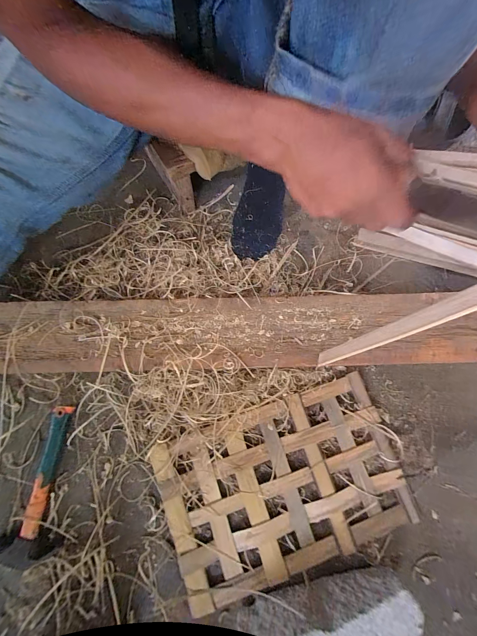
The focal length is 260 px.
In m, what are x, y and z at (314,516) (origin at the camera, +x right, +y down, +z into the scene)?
(0.111, 0.292, 0.387)

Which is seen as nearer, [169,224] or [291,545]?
[291,545]

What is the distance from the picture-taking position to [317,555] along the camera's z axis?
1.229 ft

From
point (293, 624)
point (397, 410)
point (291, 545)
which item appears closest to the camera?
point (293, 624)

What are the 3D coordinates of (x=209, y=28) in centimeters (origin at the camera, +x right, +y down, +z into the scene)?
(-3.0, -30.2, 27.5)

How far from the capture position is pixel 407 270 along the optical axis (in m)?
0.48

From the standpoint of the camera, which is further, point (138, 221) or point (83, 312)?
point (138, 221)

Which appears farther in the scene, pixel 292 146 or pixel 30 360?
pixel 30 360

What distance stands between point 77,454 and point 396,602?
466mm

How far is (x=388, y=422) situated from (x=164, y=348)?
37.5cm

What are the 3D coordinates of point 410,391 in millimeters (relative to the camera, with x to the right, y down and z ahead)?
(284, 122, 434)

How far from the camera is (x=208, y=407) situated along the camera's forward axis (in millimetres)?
401

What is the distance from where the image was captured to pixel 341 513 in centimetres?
38.7

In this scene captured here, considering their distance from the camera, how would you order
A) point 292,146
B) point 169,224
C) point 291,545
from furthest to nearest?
point 169,224 > point 291,545 > point 292,146

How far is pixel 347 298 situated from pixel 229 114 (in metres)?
0.31

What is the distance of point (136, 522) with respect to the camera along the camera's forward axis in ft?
1.27

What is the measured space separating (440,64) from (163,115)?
20.5 centimetres

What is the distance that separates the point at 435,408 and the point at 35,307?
0.66 m

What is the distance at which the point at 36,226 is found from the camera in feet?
1.33

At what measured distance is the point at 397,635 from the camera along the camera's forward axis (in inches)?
12.08

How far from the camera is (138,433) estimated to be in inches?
16.28

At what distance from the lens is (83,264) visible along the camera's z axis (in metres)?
0.48

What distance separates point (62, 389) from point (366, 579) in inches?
20.56
